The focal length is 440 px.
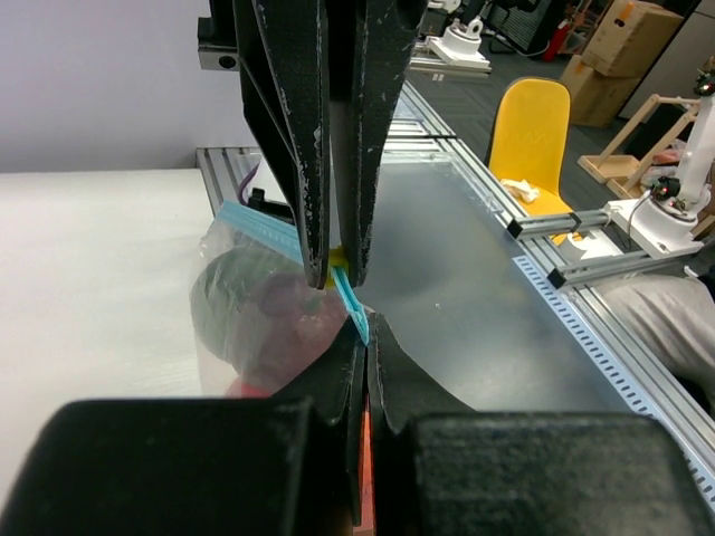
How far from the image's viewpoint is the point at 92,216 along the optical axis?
0.585 metres

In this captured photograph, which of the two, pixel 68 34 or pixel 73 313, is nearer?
pixel 73 313

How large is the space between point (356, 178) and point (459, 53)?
1.360 meters

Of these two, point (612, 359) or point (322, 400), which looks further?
point (612, 359)

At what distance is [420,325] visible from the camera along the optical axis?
60.4 cm

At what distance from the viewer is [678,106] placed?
2.899 meters

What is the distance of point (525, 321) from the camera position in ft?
2.186

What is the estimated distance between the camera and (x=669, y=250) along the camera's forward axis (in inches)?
33.24

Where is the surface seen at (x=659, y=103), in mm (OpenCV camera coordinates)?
(2000, -1116, 2909)

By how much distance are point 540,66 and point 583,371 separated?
4.657m

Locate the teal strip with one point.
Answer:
[349, 304]

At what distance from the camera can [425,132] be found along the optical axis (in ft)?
3.299

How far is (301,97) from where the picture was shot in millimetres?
115

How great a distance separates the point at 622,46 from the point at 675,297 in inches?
121.17

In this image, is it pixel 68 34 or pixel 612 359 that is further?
pixel 612 359

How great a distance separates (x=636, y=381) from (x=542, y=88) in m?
1.217

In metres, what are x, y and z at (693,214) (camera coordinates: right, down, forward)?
(0.651, -0.106, 0.851)

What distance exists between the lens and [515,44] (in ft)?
14.452
